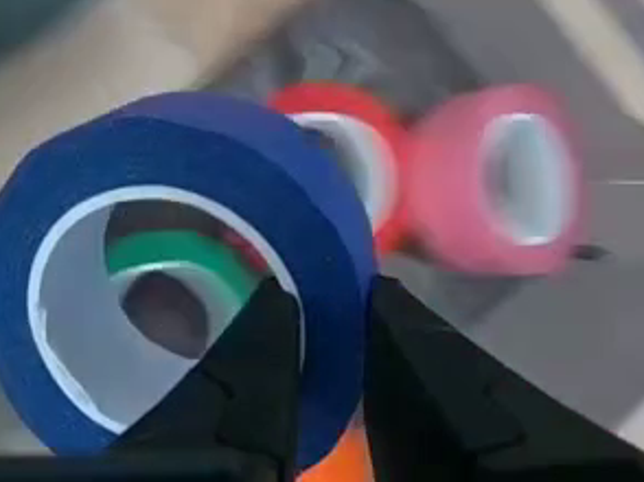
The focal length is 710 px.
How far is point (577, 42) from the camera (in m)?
0.27
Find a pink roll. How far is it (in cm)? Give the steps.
Location: (493, 182)
Endpoints: (495, 88), (495, 272)
Size in the image = 272 - 88 = 184 px
Physical size: about 5.8 cm
Depth = focal length * physical size / size in the image = 710 * 5.8 / 184 = 22.4 cm
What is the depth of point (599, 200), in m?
0.27
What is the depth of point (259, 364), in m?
0.07
